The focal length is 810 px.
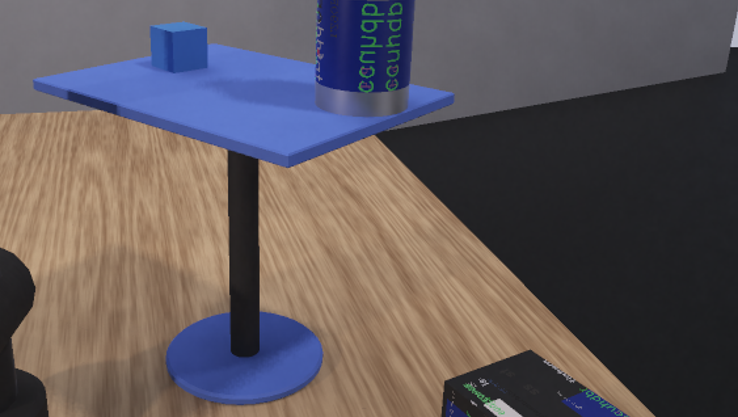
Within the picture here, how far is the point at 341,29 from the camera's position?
461 millimetres

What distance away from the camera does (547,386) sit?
495mm

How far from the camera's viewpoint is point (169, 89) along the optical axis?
20.36 inches

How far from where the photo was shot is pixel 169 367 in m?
0.588

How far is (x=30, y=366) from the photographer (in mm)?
591

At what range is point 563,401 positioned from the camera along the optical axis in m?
0.482

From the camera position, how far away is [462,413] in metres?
0.486

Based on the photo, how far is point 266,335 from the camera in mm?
634

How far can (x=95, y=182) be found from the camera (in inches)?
36.56
